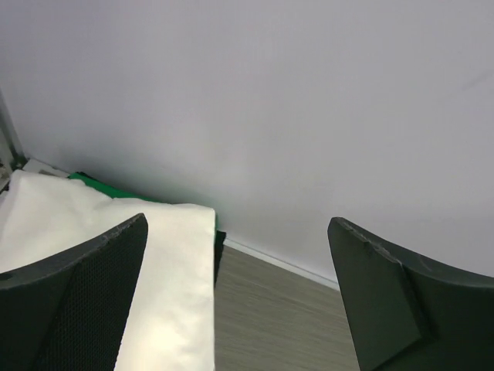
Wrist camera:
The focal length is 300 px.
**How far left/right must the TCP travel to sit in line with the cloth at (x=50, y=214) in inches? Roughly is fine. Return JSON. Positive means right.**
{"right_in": -9}

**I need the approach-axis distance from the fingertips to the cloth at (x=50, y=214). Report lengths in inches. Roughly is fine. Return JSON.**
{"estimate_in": 4}

